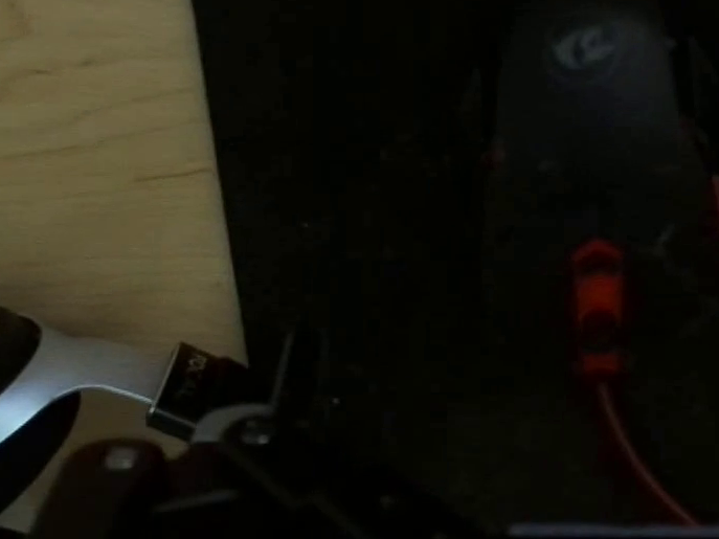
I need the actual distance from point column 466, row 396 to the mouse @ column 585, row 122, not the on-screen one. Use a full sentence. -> distance from point column 466, row 396 to the mouse @ column 585, row 122 is roughly 4.7 inches
